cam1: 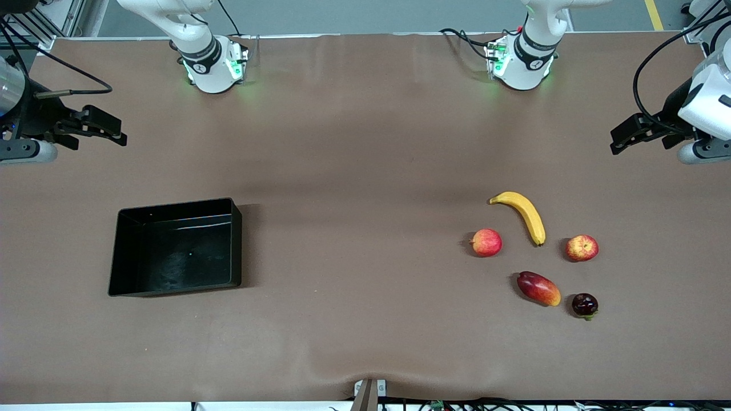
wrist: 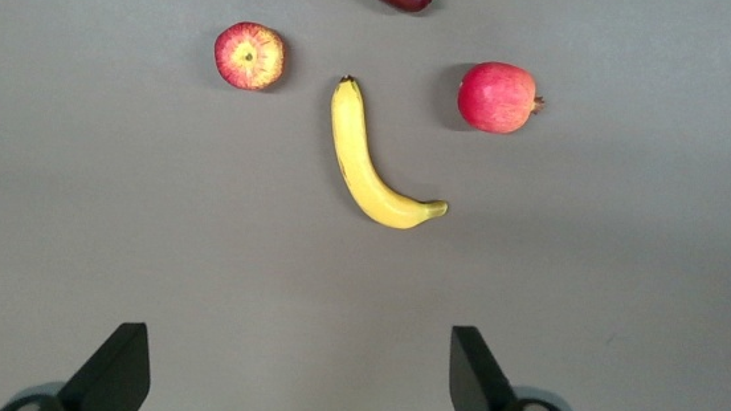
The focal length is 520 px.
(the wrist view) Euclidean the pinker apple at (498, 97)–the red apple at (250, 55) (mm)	254
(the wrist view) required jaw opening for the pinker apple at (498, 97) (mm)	93
